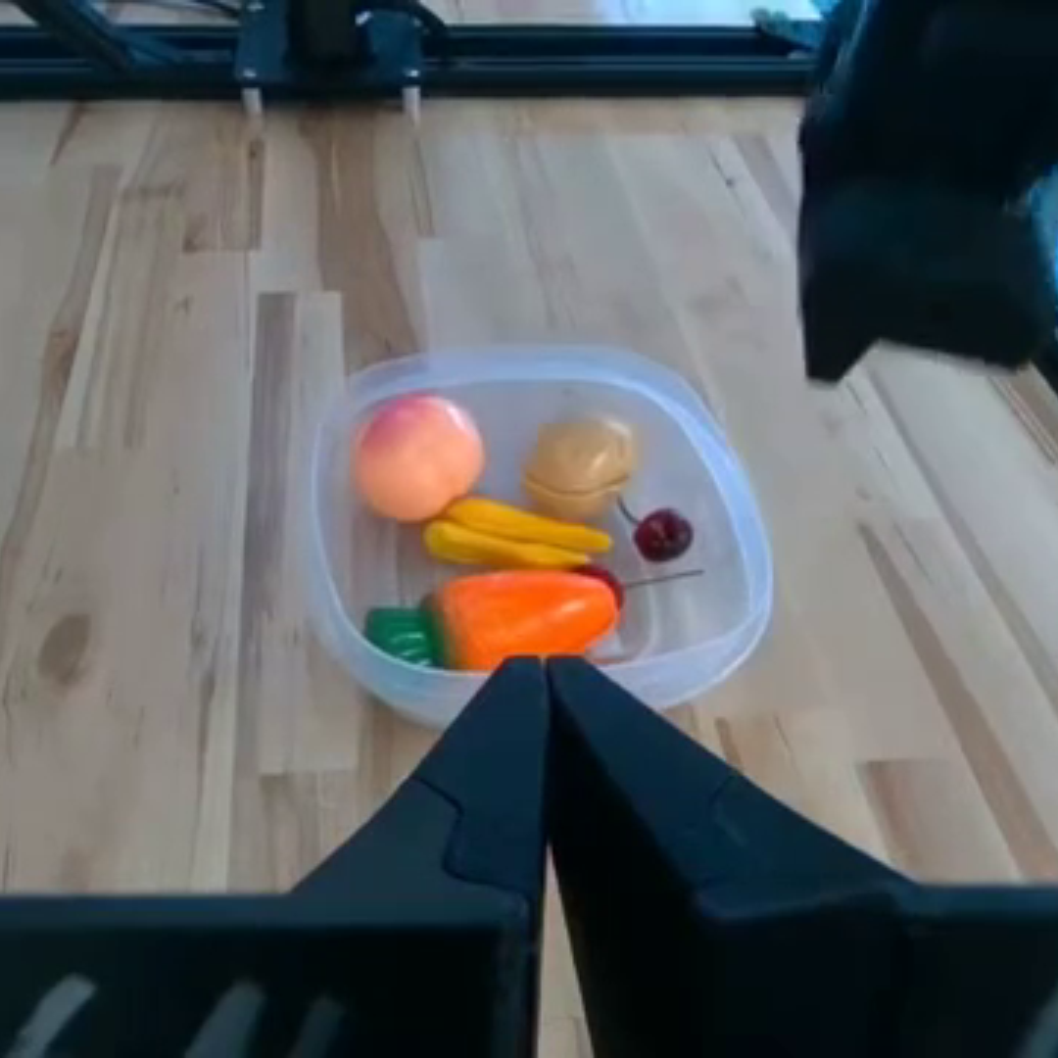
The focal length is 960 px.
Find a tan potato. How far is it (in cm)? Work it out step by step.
Pixel: (583, 459)
Edges: (562, 517), (595, 419)
Size in the image = √((595 - 562)² + (517 - 419)²) = 103 px
True size ≈ 4.3 cm
Depth = focal length × true size / size in the image = 960 × 4.3 / 103 = 40.1 cm
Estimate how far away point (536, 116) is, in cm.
66.9
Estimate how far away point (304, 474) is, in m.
0.407
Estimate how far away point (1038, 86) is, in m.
0.242
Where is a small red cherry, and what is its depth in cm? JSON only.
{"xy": [662, 536], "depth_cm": 38.6}
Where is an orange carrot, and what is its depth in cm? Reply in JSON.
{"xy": [527, 612], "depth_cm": 33.7}
